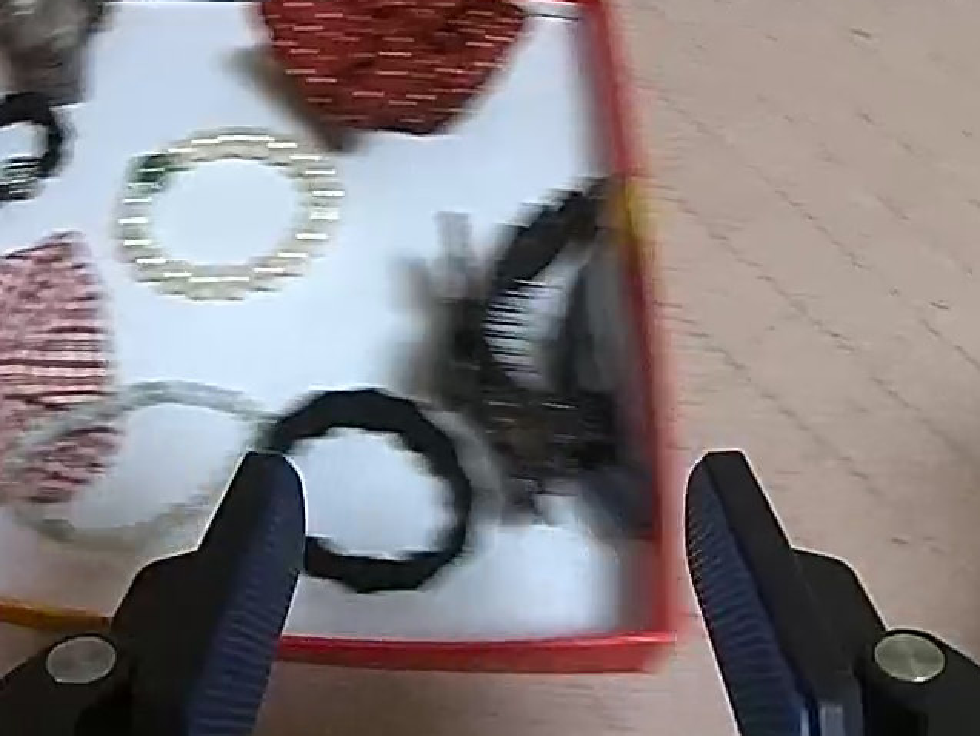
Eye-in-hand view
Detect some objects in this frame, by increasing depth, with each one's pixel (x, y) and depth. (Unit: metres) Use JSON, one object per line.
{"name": "black hair tie", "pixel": [376, 411], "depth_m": 0.243}
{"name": "pearl bracelet", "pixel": [316, 176], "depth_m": 0.303}

